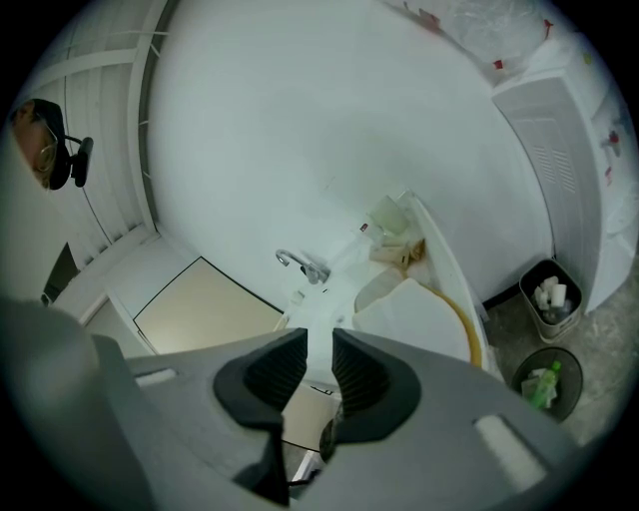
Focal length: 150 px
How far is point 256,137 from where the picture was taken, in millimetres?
467

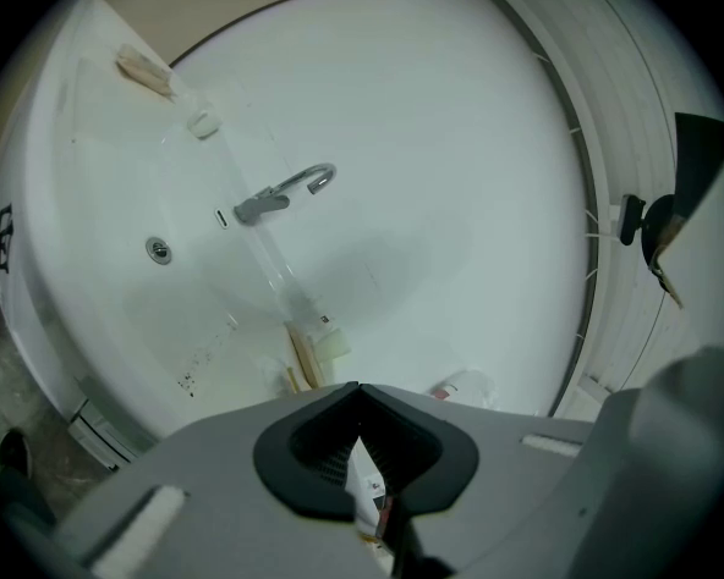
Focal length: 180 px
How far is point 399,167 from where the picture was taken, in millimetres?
499

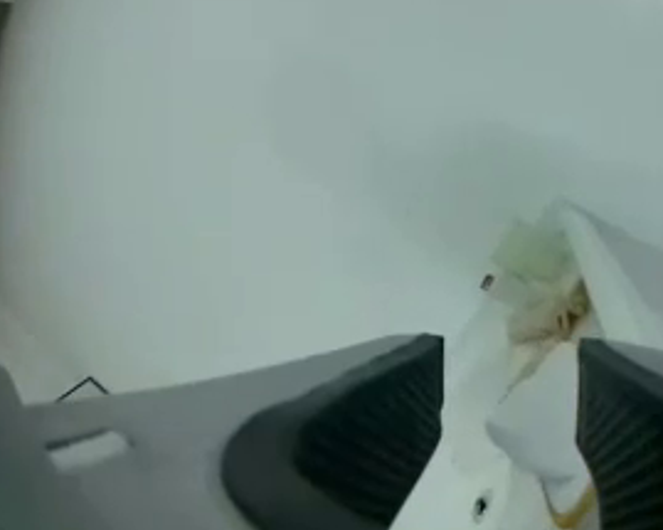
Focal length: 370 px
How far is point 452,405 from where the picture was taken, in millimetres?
701

